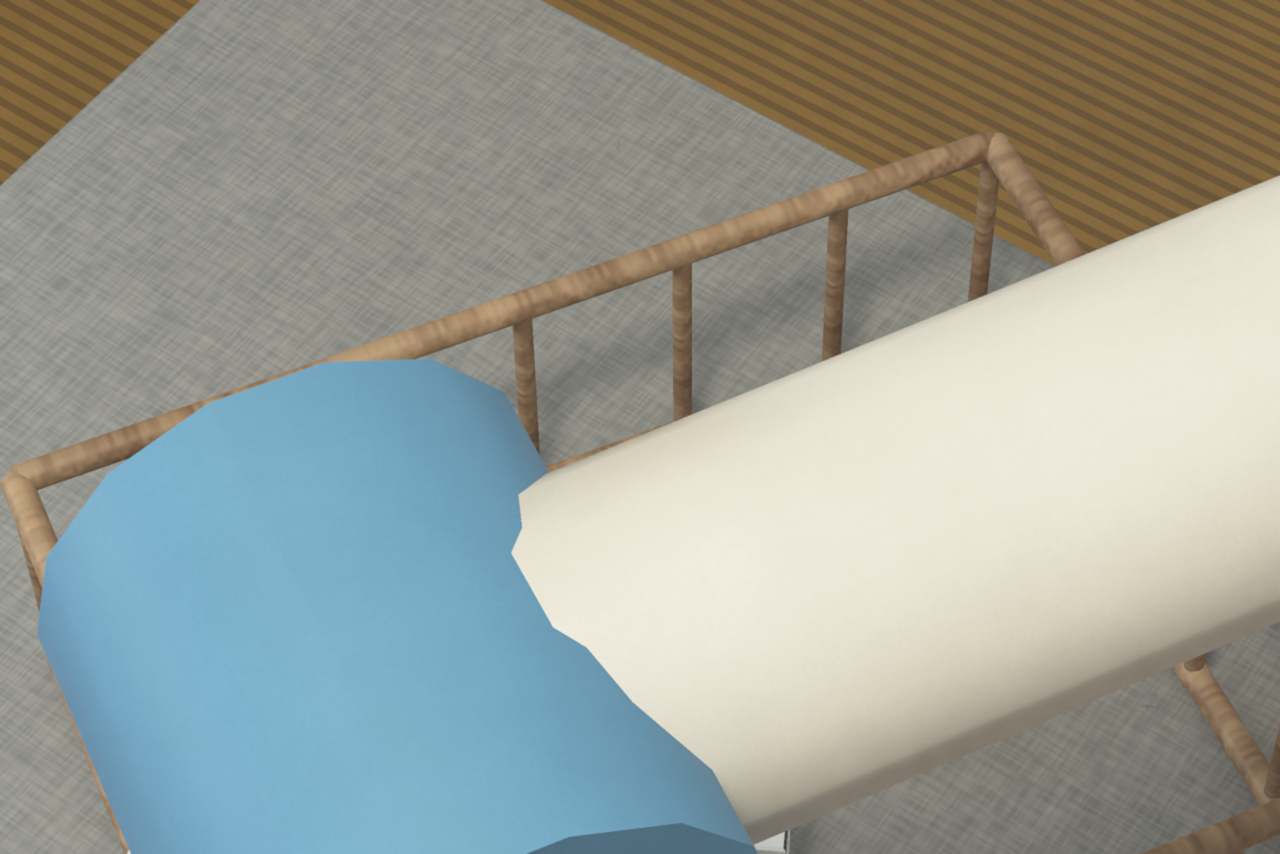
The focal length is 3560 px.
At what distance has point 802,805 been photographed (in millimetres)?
581

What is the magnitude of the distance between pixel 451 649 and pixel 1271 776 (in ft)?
1.693

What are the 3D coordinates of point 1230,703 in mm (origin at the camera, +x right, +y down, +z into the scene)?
(174, 81, 1046)

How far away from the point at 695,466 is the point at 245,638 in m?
0.078

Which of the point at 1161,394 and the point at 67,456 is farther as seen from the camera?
the point at 67,456

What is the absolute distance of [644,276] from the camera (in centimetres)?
103.5

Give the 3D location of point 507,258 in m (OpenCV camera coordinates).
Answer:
(-0.043, -0.055, 1.162)

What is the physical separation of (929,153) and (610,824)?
1.798ft

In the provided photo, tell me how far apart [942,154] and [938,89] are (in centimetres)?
134.9

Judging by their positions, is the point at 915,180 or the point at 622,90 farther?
the point at 622,90

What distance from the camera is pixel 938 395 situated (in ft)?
1.892

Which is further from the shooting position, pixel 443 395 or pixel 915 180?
pixel 915 180

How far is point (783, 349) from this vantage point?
113.8cm

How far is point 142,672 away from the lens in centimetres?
56.8

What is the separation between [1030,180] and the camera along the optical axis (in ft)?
3.445

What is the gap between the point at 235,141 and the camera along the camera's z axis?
1194 mm

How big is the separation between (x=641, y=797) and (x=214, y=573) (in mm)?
79

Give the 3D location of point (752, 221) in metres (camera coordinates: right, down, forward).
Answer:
(0.033, -0.060, 1.042)

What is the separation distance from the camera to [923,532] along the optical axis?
0.567 metres

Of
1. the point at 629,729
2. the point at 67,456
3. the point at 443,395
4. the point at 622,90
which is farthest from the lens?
the point at 622,90

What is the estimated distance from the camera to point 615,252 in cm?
116.3

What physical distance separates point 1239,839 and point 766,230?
238 mm

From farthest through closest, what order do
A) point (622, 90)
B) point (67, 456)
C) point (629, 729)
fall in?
point (622, 90) > point (67, 456) > point (629, 729)
